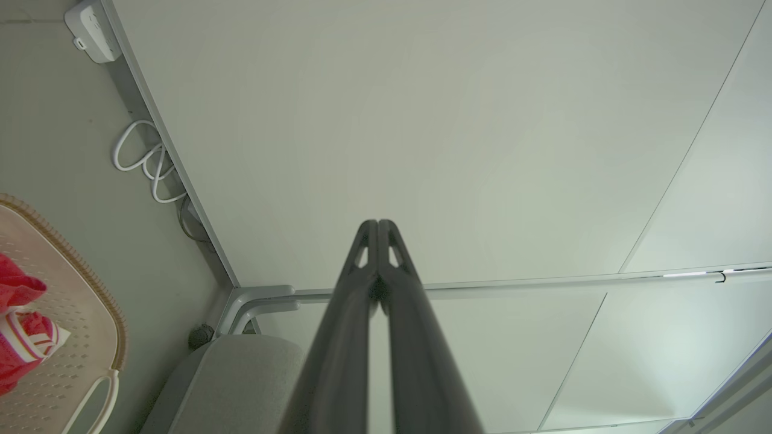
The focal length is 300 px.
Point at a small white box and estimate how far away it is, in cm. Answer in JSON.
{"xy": [87, 22], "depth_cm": 48.1}
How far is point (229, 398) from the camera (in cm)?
55.7
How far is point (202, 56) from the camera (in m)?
0.533
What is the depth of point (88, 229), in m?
0.507
